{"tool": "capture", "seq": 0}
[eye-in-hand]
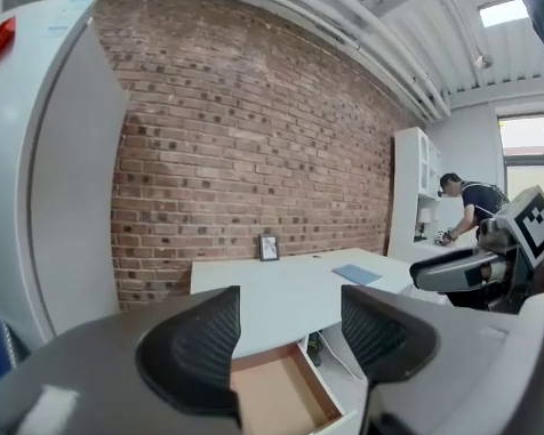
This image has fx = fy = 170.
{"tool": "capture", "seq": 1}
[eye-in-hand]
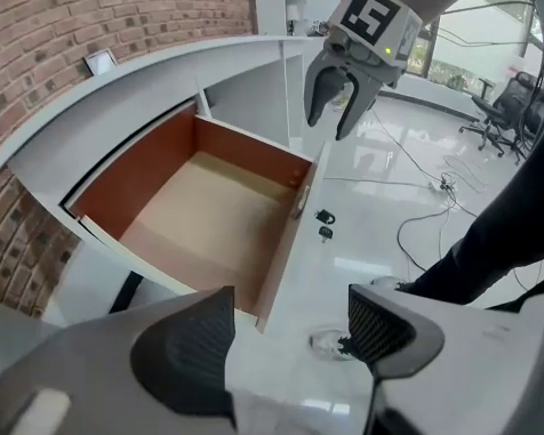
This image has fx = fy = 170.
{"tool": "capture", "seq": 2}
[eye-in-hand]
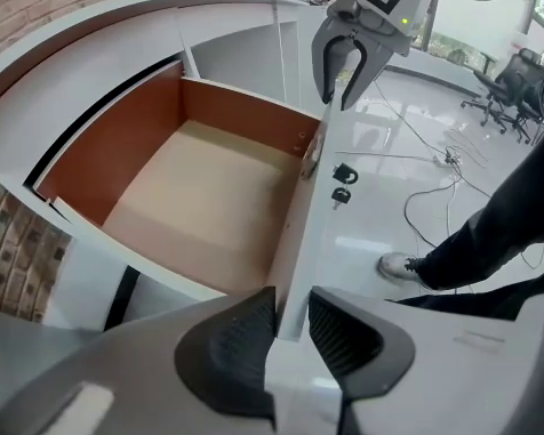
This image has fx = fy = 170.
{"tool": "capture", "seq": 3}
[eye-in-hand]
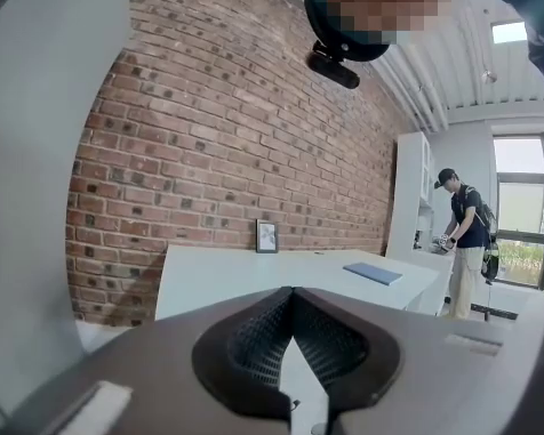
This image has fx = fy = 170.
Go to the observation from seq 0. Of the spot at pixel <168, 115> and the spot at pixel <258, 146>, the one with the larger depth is the spot at pixel <258, 146>.
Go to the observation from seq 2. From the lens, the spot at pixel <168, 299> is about 647 millimetres away.
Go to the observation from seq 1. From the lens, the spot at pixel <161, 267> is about 265 millimetres away.
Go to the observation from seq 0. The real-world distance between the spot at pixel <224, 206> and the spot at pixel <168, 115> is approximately 527 millimetres.
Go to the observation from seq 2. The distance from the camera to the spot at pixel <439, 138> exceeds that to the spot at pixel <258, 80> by 204 millimetres.
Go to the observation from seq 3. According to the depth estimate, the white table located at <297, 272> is 589 millimetres from the camera.
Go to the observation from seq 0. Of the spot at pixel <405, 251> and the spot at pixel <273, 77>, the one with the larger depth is the spot at pixel <405, 251>.
